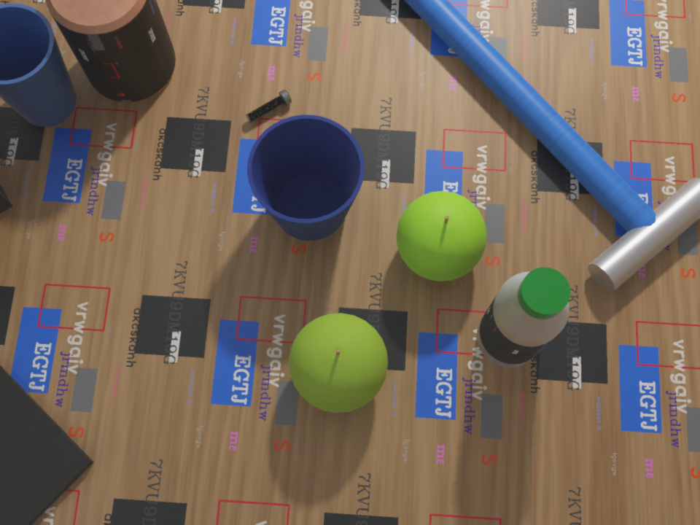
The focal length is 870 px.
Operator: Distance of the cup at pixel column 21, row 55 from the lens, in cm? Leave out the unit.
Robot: 68.5
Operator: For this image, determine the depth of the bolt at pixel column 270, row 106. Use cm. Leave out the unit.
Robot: 70.3
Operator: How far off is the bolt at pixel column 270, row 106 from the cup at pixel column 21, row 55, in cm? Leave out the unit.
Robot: 19.8
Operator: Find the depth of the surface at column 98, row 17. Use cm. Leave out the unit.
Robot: 61.0
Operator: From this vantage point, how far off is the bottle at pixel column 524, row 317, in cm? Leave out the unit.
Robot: 54.6
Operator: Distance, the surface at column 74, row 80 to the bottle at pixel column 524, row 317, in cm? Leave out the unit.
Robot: 42.2
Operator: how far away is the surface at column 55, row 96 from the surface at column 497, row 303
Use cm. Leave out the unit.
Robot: 37.1
